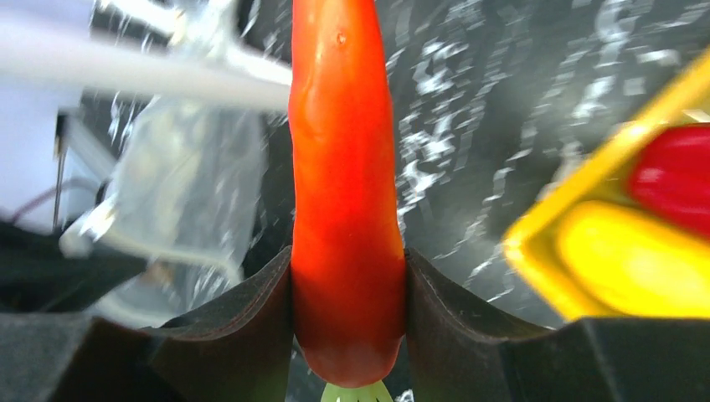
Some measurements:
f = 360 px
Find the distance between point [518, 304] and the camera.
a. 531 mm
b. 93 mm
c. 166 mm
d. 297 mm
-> d.
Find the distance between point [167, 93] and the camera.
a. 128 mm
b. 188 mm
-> b.
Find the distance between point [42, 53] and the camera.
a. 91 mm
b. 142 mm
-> b.
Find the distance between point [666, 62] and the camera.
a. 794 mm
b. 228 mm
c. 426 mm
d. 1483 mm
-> b.
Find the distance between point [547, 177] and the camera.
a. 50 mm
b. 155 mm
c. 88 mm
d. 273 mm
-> d.
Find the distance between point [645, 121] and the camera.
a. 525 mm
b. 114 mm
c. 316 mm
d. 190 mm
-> d.
